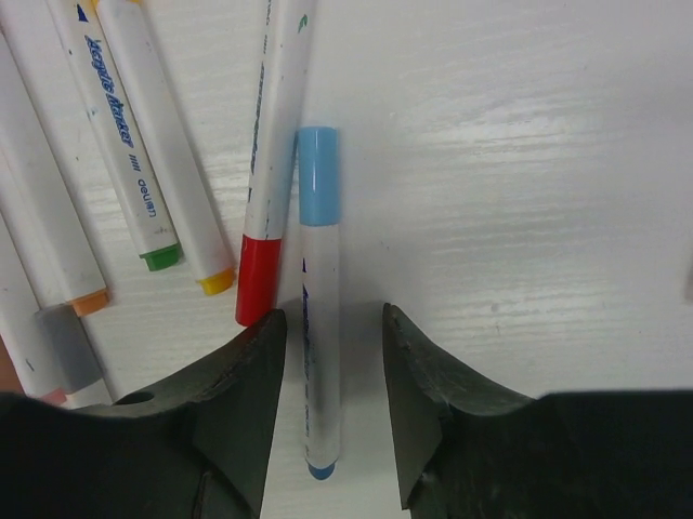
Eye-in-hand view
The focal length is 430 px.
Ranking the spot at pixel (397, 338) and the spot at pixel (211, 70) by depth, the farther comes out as the spot at pixel (211, 70).
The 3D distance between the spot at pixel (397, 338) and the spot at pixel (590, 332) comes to 8.2 centimeters.
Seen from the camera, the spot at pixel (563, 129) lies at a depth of 13.5 centimeters.
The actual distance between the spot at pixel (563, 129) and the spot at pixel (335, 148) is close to 7.3 centimeters.
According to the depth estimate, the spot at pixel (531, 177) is 13.8 centimeters from the camera.
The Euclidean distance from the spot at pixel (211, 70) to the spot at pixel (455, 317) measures 11.3 centimeters.
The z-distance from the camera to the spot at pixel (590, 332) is 14.9 centimeters.
